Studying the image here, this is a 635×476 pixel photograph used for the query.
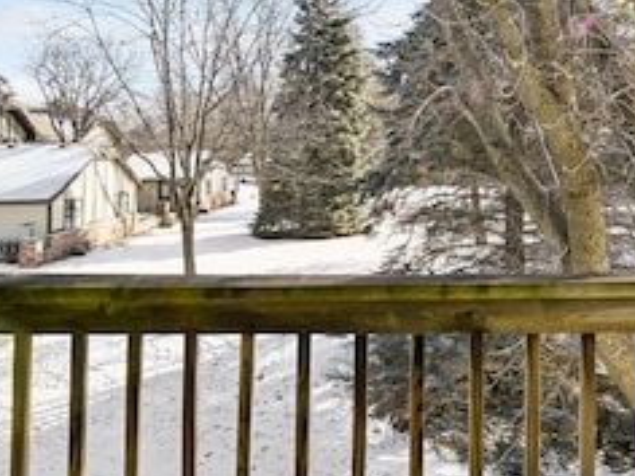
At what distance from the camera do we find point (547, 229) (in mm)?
4321

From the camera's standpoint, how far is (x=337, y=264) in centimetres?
1590

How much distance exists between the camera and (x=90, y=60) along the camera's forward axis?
14.1 m

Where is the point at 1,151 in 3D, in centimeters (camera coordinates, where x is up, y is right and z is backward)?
(247, -874, -2381)

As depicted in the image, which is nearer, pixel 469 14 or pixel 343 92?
pixel 469 14

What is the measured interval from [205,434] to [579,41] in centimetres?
645

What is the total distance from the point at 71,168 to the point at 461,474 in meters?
16.8

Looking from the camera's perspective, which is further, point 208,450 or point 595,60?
point 208,450

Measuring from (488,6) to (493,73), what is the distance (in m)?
0.42

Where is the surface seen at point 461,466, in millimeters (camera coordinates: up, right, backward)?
(-2184, 1413, -8265)

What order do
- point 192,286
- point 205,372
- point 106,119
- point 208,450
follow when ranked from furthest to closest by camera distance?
point 106,119 → point 205,372 → point 208,450 → point 192,286

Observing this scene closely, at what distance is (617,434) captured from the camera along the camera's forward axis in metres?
8.09

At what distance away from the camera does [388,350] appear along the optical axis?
9092mm

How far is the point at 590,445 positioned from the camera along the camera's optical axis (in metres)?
1.87

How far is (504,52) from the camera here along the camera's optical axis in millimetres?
3755

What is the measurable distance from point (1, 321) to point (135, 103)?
1178 cm

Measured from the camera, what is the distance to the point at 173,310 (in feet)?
6.17

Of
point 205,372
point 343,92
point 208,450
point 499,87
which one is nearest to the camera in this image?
point 499,87

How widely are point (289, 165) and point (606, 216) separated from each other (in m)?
14.0

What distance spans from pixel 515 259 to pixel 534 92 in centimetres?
455

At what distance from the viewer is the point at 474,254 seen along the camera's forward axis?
887 centimetres

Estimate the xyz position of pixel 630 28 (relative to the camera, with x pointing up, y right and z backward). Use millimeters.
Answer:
(1092, 1632, -4179)

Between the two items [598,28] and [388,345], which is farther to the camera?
[388,345]
